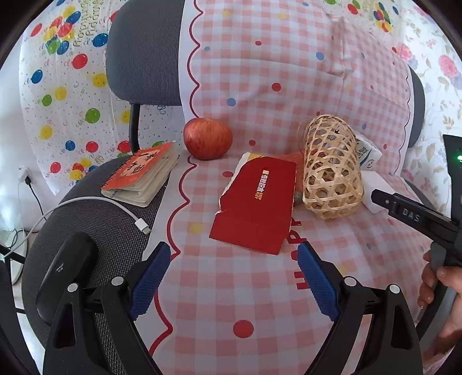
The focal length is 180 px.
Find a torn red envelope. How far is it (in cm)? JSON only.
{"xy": [255, 202], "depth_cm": 19.1}
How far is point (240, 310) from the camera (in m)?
0.119
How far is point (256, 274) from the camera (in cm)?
14.3
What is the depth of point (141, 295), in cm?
6.5
